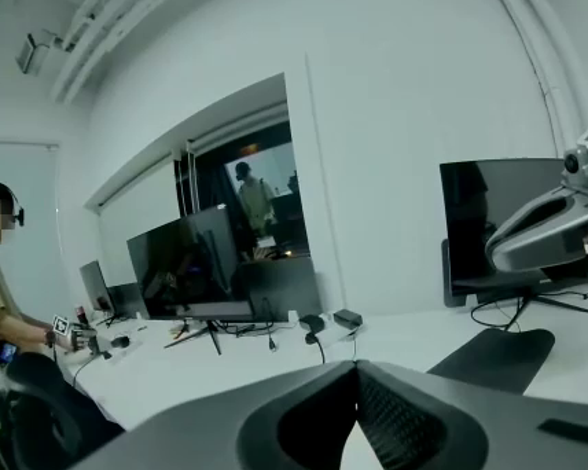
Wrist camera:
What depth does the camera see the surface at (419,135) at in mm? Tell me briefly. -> About 634 millimetres from the camera.
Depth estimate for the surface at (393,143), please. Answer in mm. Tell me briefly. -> It's roughly 674 millimetres from the lens.
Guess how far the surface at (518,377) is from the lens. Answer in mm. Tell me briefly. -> I'd say 189 millimetres.
